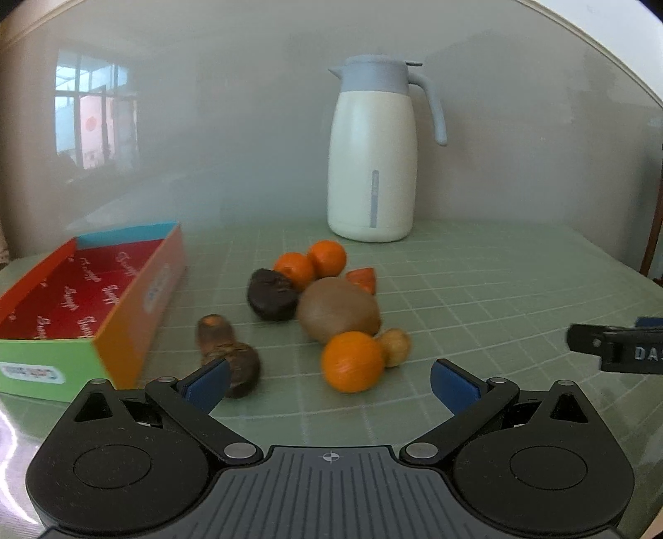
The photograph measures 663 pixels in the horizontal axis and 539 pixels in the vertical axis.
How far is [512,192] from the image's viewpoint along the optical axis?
0.552 m

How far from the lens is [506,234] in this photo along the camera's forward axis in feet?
1.599

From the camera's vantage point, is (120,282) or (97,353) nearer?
(97,353)

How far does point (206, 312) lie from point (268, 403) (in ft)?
0.413

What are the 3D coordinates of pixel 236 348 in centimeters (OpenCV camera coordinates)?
(-6.0, 3.9, 19.0)

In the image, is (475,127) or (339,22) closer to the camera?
(339,22)

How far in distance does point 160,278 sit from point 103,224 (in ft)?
1.177

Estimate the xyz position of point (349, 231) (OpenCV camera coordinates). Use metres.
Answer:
(0.025, -0.076, 0.425)

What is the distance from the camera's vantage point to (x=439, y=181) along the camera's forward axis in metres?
0.524

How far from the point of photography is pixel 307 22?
0.368 meters

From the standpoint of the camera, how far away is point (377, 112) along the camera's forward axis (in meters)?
0.350

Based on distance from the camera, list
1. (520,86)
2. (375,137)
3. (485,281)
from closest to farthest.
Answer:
(485,281)
(375,137)
(520,86)

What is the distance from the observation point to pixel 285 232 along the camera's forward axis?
1.513ft

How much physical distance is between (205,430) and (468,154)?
0.601 meters

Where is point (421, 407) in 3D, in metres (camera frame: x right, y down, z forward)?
(0.056, 0.075, 0.179)

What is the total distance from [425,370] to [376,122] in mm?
307

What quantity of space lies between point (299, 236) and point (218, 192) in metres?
0.168

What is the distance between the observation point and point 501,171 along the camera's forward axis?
0.529 metres

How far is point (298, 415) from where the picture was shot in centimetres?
17.4

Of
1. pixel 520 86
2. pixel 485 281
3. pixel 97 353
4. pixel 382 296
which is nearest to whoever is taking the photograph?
pixel 97 353

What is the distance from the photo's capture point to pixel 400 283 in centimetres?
32.6

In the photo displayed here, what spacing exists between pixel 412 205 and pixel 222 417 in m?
0.374

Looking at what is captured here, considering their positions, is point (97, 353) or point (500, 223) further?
point (500, 223)
